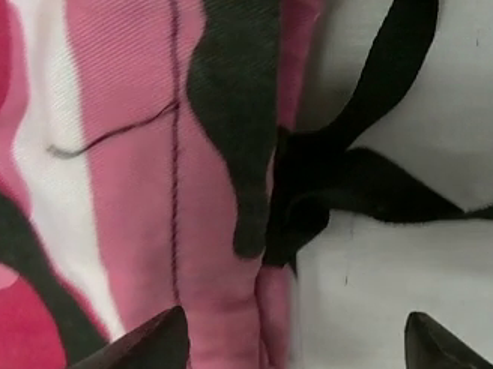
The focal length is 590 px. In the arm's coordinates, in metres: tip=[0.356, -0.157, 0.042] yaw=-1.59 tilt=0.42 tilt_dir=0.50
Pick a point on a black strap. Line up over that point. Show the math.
Black strap: pixel (411, 185)
Where the gripper would land: (323, 264)
Gap right in the image ≈ 0.024 m
Gap up in the image ≈ 0.028 m
Image right, in the arm's axes = (cos(yaw), sin(yaw)) = (cos(-1.59), sin(-1.59)) = (-0.019, -1.000)
Image up, in the arm's axes = (-sin(yaw), cos(yaw)) = (1.000, -0.019)
Move = gap right × image right + gap up × image up = 0.024 × (-0.019, -1.000) + 0.028 × (1.000, -0.019) = (0.028, -0.025) m
New position = tip + move = (0.356, -0.157) + (0.028, -0.025) = (0.384, -0.182) m
Length of the move = √(0.028² + (-0.025)²) = 0.038 m
Lined up before the move (within 0.02 m)? 0.038 ≥ 0.02, so no
